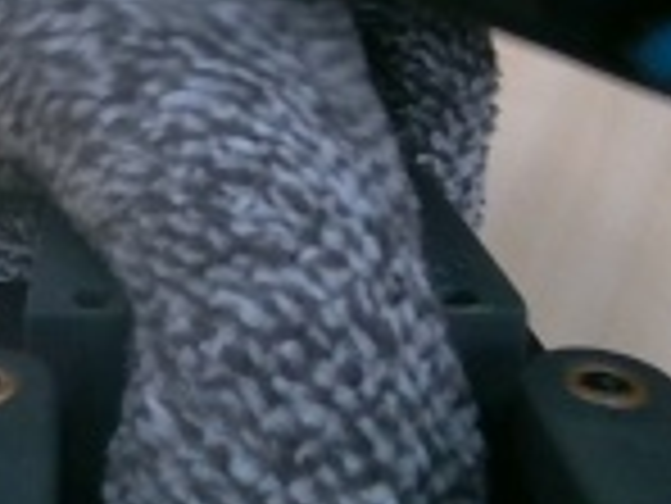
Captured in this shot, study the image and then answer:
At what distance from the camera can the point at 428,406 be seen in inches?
3.05

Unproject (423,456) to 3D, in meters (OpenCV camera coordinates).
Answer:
(0.006, 0.015, 0.076)

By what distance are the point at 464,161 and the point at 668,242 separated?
0.524ft

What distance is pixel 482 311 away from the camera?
0.083 m

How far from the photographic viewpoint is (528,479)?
0.248 ft

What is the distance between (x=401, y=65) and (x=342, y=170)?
0.096 ft

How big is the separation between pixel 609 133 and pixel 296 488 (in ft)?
0.718

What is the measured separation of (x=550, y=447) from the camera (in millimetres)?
72

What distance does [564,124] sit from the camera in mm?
266

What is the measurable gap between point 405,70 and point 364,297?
0.123 feet

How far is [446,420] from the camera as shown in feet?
0.257

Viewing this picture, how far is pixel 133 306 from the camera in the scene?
7.8 centimetres

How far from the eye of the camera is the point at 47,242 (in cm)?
8.4

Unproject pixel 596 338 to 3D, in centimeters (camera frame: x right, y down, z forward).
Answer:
(5.4, 1.8, 22.8)

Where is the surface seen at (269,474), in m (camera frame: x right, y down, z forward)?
(-0.005, 0.016, 0.072)

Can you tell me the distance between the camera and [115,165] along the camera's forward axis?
0.262ft

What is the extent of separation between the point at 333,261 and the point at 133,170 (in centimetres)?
1.8
